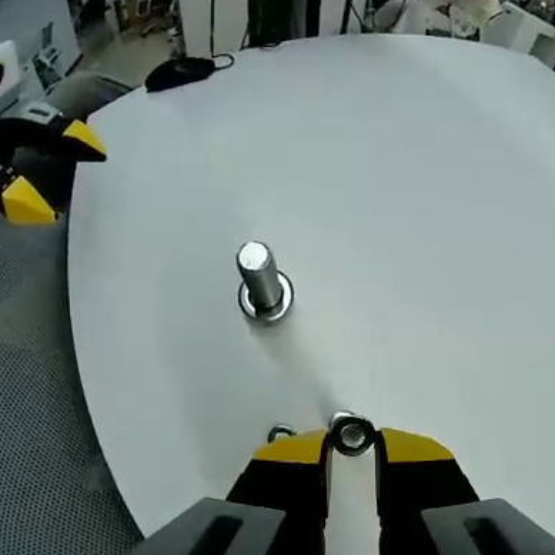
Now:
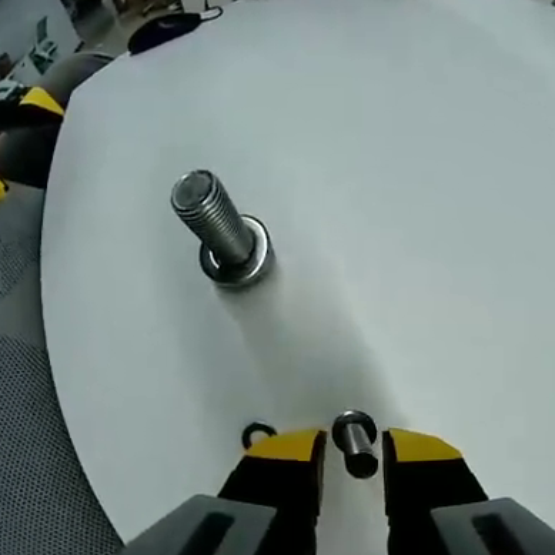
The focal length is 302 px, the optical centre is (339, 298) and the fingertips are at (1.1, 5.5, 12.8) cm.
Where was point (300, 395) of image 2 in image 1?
[315, 405]
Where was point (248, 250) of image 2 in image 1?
[277, 298]
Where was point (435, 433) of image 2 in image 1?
[428, 434]
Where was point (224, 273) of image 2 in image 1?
[257, 312]
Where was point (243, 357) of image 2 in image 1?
[269, 376]
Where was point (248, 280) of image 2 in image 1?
[275, 319]
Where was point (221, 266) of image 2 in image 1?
[255, 306]
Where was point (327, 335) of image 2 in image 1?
[335, 360]
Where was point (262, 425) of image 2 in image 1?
[283, 428]
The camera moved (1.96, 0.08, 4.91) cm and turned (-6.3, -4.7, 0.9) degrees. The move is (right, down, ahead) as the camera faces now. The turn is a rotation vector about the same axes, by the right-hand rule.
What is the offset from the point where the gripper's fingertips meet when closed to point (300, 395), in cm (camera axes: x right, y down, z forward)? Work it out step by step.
Match in image 1: (315, 405)
Lens distortion: small
With the camera's turn undone = (315, 405) rotated by (6.3, 4.7, -0.9) degrees = (342, 369)
Shift in x = 342 - 300 = 42 px
Pixels from centre = 342 - 339 = 3 px
Depth = (focal length × move right - pixels from centre × move ahead) / shift = (302 × 1.96 - 3 × 4.91) / 42 = (591.92 - 14.73) / 42 = 577.19 / 42 = 13.7 cm
Right of the camera ≈ -1.9 cm
Down from the camera ≈ 4.6 cm
Offset = (right, down, depth) - fingertips = (-1.9, 4.6, 13.7) - (1.1, 5.5, 12.8) = (-3.0, -0.9, 0.9) cm
Is that point where the fingertips would close? maybe
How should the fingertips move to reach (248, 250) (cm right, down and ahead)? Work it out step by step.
Match in image 1: (277, 298)
Lens distortion: small
With the camera's turn undone = (277, 298) rotated by (6.3, 4.7, -0.9) degrees = (302, 266)
Shift in x = 302 - 248 = 54 px
Pixels from centre = 302 - 339 = -37 px
Depth = (focal length × move right - pixels from centre × move ahead) / shift = (302 × 1.96 - (-37) × 4.91) / 54 = (591.92 - (-181.67)) / 54 = 773.59 / 54 = 14.3 cm
Right of the camera ≈ -4.5 cm
Down from the camera ≈ -2.4 cm
Offset = (right, down, depth) - fingertips = (-4.5, -2.4, 14.3) - (1.1, 5.5, 12.8) = (-5.6, -7.9, 1.5) cm
Is that point where the fingertips would close? no
